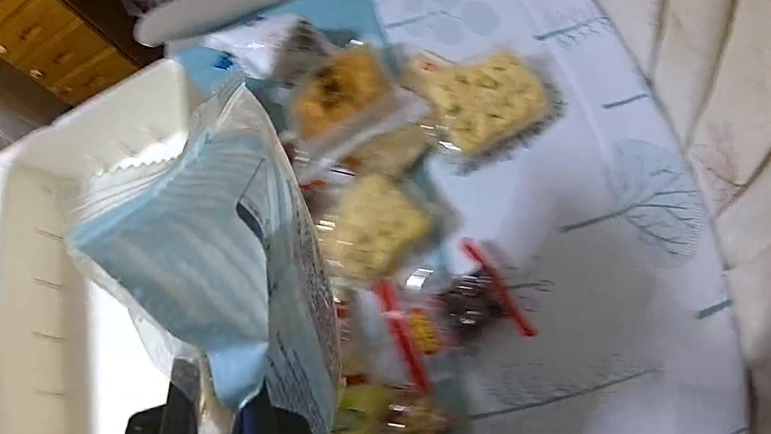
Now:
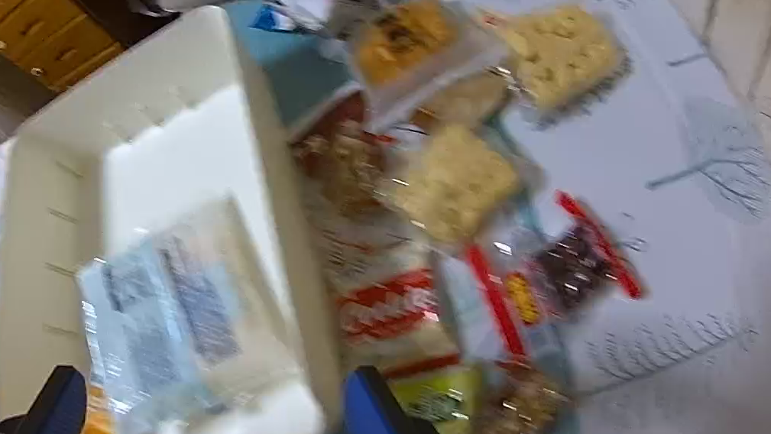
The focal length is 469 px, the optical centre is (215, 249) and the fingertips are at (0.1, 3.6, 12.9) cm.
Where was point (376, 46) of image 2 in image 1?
[309, 101]
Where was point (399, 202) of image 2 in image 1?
[321, 242]
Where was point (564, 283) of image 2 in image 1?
[462, 319]
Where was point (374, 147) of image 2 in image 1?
[305, 190]
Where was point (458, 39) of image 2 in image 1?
[381, 95]
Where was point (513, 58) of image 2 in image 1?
[432, 112]
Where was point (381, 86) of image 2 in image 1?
[311, 139]
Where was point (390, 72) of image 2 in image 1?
[321, 126]
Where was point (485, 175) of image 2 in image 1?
[395, 223]
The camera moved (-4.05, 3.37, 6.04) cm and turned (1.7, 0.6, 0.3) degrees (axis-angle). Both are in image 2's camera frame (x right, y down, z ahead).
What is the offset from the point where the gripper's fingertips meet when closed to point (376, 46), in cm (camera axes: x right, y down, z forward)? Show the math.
Match in image 1: (309, 101)
Lens distortion: too large to triangulate
Depth by eye ≈ 28.1 cm
Right of the camera ≈ 10.8 cm
Down from the camera ≈ -13.7 cm
Offset = (right, down, depth) − fingertips = (10.8, -13.7, 28.1) − (0.1, 3.6, 12.9) = (10.7, -17.3, 15.2) cm
Between the fingers? no
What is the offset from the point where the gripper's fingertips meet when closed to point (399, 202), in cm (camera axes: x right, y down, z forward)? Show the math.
Match in image 1: (321, 242)
Lens distortion: too large to triangulate
Depth by eye ≈ 27.2 cm
Right of the camera ≈ 11.3 cm
Down from the camera ≈ -2.9 cm
Offset = (right, down, depth) − fingertips = (11.3, -2.9, 27.2) − (0.1, 3.6, 12.9) = (11.2, -6.5, 14.3) cm
Between the fingers? no
